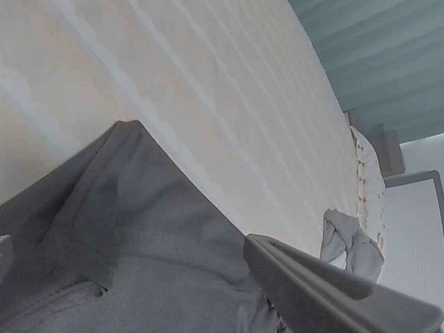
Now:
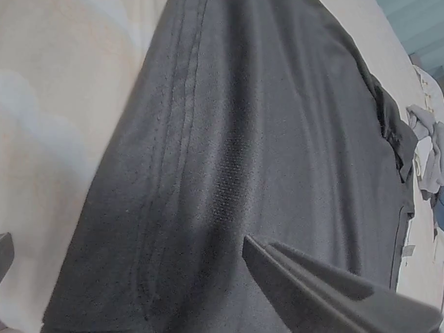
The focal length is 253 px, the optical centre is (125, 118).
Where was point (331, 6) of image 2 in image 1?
[224, 146]
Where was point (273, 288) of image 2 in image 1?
on the gripper
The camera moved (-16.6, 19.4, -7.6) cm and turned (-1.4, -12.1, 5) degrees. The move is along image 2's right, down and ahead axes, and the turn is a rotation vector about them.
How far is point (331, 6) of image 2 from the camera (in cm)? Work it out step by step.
In image 1: (224, 146)
Lens distortion: too large to triangulate
Depth ≈ 31.9 cm
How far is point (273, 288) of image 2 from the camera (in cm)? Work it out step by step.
In image 1: it moves with the camera, so can't triangulate
Depth ≈ 6.6 cm
